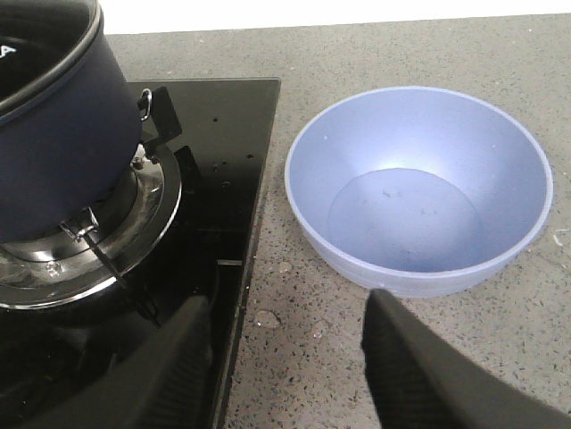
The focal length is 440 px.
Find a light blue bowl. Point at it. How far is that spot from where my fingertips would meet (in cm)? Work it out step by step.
Where the fingertips would meet: at (291, 324), depth ~ 11.7 cm
Light blue bowl: at (419, 188), depth ~ 32.5 cm
Ahead = object depth - fingertip depth = 32.5 - 11.7 = 20.8 cm
Right of the fingertips ~ 9.6 cm
Down from the fingertips ~ -4.5 cm
Distance = sqrt(ahead**2 + right**2 + down**2) = sqrt(20.8**2 + 9.6**2 + (-4.5)**2) = 23.3 cm
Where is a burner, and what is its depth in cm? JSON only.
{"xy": [52, 270], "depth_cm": 31.1}
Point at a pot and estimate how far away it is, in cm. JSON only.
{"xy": [70, 120], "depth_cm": 23.6}
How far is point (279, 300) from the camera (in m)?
0.292
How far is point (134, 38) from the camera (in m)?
0.530
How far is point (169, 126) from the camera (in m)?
0.375
